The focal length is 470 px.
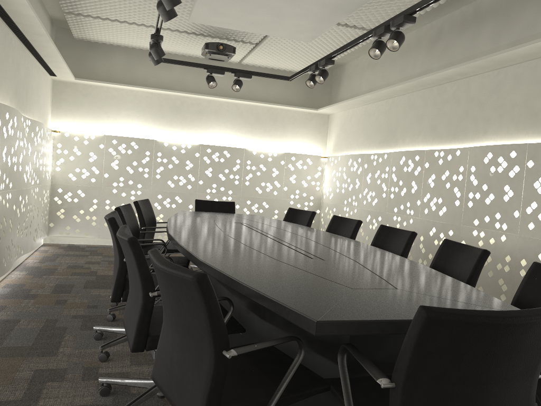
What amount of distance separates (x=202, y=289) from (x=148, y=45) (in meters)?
5.00

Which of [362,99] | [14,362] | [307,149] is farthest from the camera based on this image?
[307,149]

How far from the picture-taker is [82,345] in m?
2.63

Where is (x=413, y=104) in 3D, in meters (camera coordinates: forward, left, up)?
(4.80, -1.46, 1.01)

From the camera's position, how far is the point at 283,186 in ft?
21.5

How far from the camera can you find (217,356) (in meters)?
1.25

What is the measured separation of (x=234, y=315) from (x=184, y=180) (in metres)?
4.12

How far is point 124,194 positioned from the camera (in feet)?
20.0

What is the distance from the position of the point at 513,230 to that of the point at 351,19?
7.41ft

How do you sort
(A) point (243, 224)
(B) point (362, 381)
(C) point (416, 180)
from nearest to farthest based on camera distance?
(B) point (362, 381) → (A) point (243, 224) → (C) point (416, 180)

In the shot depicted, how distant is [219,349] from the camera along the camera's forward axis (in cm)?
125

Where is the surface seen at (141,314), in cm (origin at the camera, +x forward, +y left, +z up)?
(179, 49, -43)

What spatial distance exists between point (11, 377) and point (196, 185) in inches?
164

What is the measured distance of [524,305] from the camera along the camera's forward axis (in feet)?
6.25

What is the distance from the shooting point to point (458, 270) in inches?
95.7

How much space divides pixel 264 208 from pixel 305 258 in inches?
169

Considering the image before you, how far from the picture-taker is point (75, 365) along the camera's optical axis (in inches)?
93.1

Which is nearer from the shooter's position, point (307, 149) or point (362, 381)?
point (362, 381)

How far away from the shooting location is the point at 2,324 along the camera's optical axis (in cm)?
287

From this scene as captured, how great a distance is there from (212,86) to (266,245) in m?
2.64

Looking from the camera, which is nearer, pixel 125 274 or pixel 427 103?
pixel 125 274

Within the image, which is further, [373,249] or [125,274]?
[373,249]

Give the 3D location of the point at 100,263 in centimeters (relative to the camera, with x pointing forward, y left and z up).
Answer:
(490, 178, -63)
